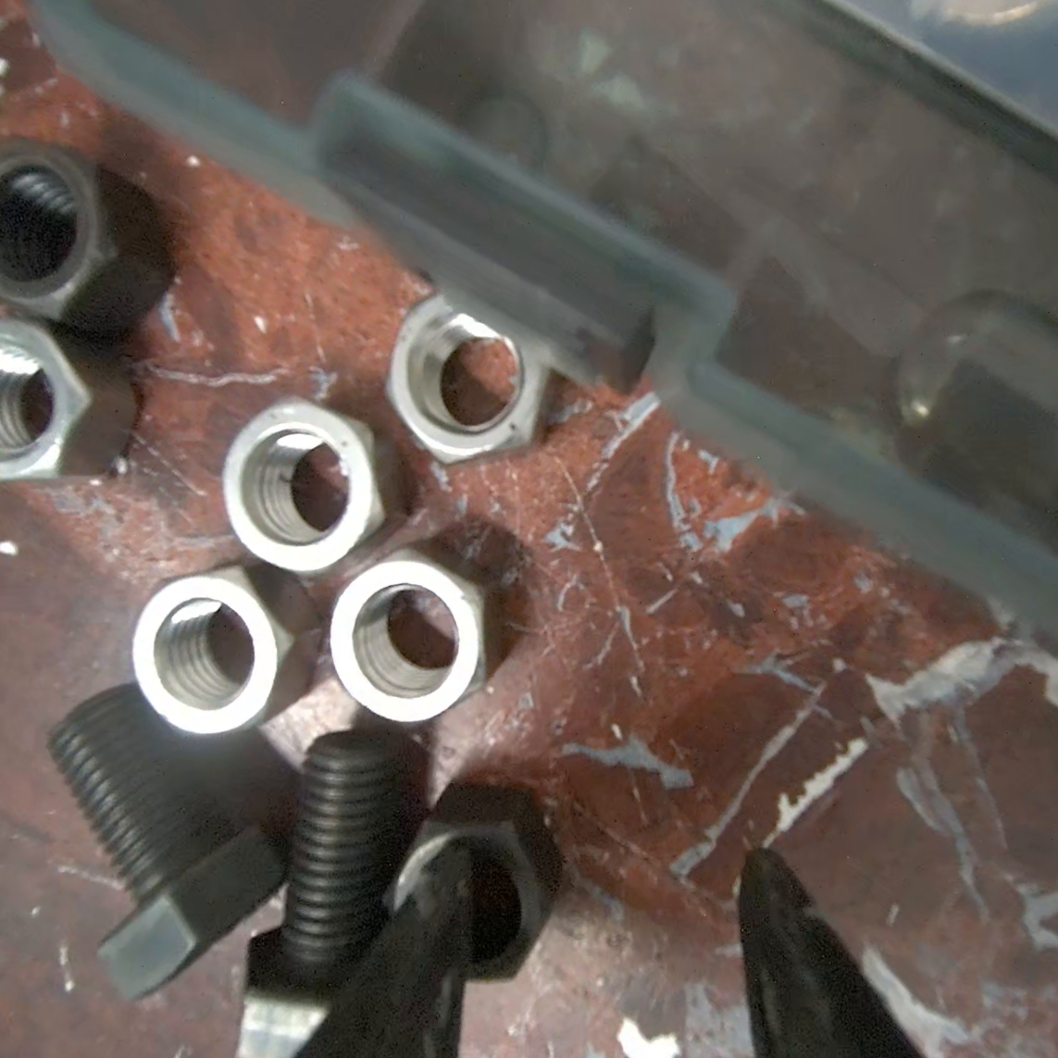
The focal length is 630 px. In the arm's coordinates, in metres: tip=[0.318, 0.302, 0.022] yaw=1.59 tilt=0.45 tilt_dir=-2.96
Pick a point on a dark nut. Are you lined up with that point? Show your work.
Dark nut: at (502, 827)
Where the gripper would land: (597, 833)
Gap right in the picture ≈ -0.014 m
Gap up in the picture ≈ 0.005 m
Picture right, in the arm's axes = (cos(yaw), sin(yaw)) = (cos(1.59), sin(1.59)) = (-0.019, 1.000)
Picture up, in the arm's axes = (-sin(yaw), cos(yaw)) = (-1.000, -0.019)
Move = gap right · picture right + gap up · picture up = -0.014 · (-0.019, 1.000) + 0.005 · (-1.000, -0.019) = (-0.005, -0.014) m
Goal = tip + move = (0.318, 0.302) + (-0.005, -0.014) = (0.313, 0.288) m
Length of the move = √((-0.005)² + (-0.014)²) = 0.015 m
Lined up (within 0.02 m)? 0.015 < 0.02, so yes
